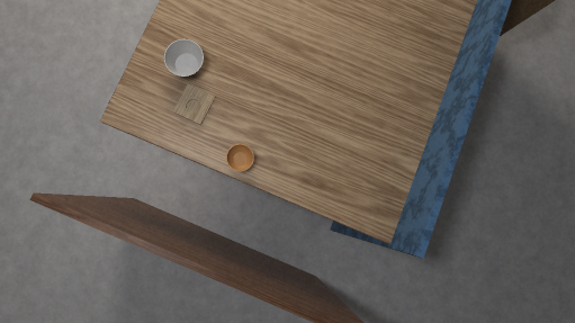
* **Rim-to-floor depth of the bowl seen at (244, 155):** 0.032 meters
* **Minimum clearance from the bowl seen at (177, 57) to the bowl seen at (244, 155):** 0.241 meters
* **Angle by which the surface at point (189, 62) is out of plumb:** 89 degrees
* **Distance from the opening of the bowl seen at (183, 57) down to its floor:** 0.053 meters
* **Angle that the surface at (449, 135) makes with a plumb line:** 0 degrees
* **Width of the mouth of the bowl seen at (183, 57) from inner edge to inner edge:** 0.111 meters
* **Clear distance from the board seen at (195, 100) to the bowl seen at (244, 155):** 0.119 meters
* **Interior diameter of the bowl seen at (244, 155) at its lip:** 0.076 meters
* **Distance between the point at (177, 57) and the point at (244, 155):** 0.371 meters
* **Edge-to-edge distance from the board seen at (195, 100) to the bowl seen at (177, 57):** 0.022 meters
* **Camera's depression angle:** 80 degrees
